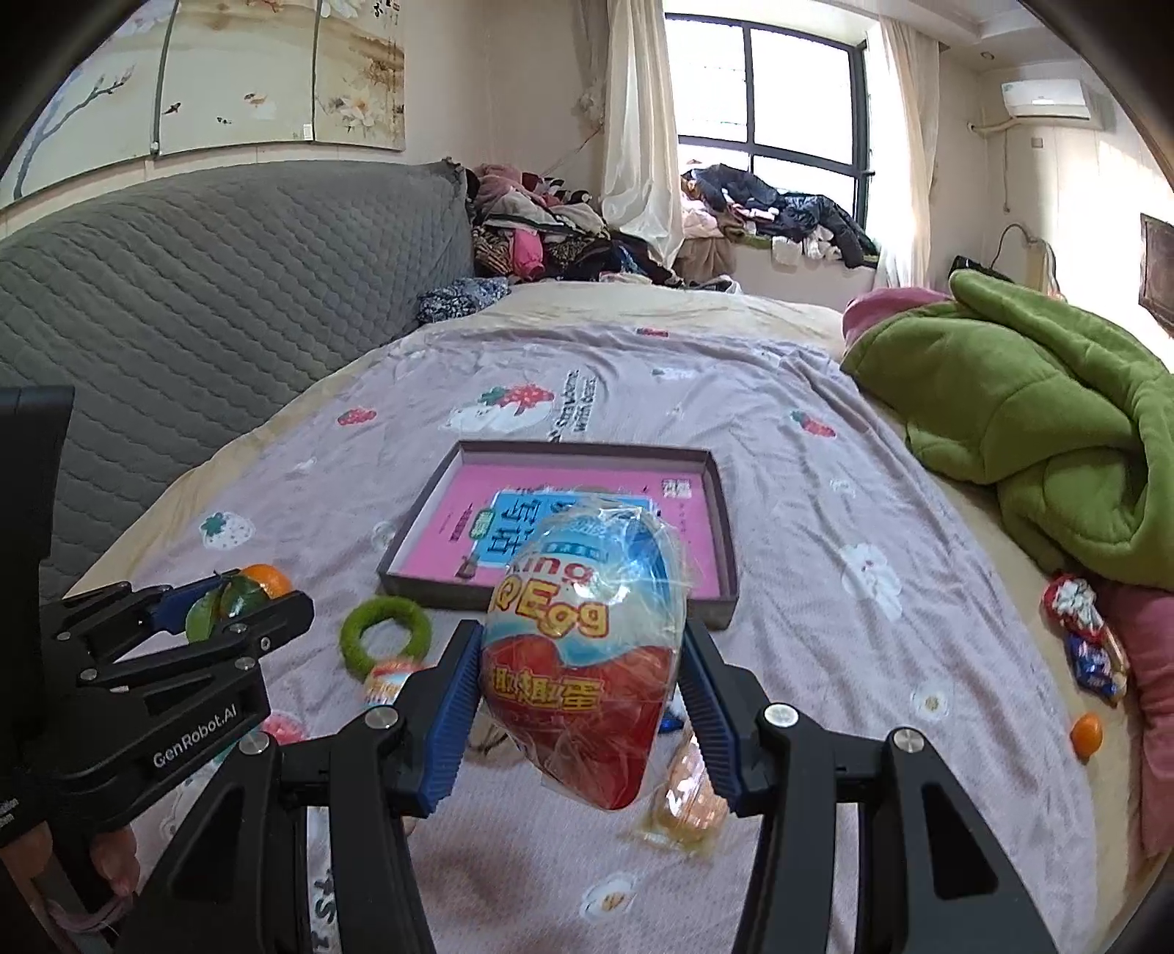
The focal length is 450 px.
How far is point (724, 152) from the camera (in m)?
2.354
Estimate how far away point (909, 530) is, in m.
0.410
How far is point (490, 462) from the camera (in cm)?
53.1
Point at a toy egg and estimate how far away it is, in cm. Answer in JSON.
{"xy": [587, 646], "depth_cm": 9.0}
